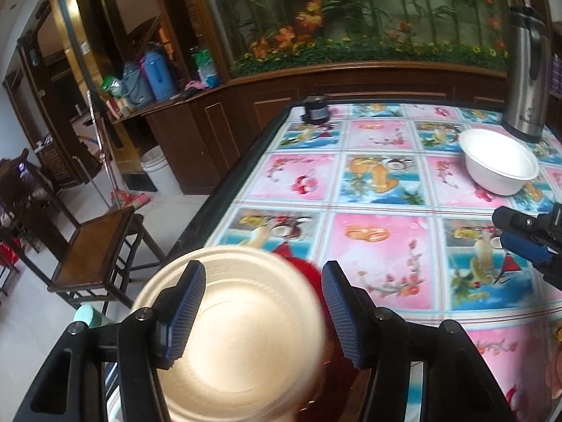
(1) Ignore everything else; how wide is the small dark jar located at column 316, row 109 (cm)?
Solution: 5.5 centimetres
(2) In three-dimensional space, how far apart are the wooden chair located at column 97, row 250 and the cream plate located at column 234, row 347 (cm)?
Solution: 88.1 centimetres
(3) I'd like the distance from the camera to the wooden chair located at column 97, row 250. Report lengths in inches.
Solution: 31.3 inches
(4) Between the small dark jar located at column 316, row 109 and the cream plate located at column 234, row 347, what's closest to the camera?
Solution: the cream plate
